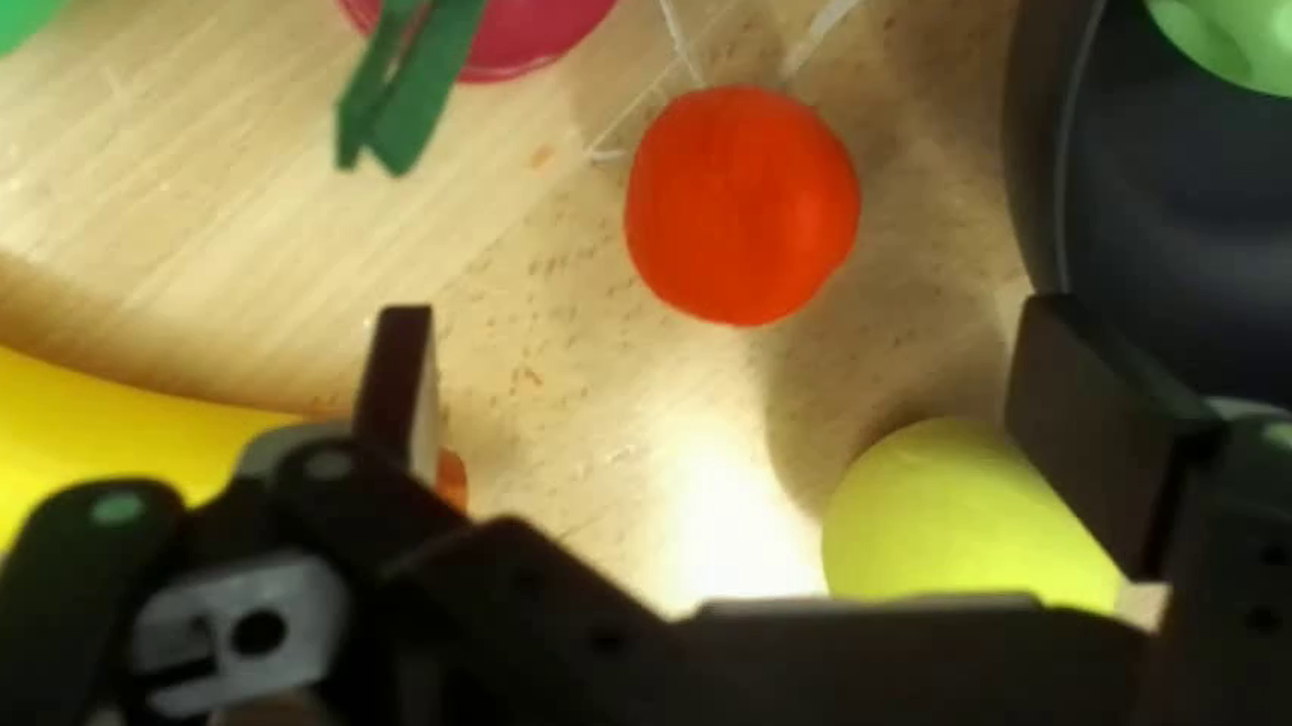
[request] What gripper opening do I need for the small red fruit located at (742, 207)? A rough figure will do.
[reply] roughly 39 mm
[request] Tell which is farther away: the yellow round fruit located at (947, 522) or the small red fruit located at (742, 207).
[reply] Farther: the yellow round fruit
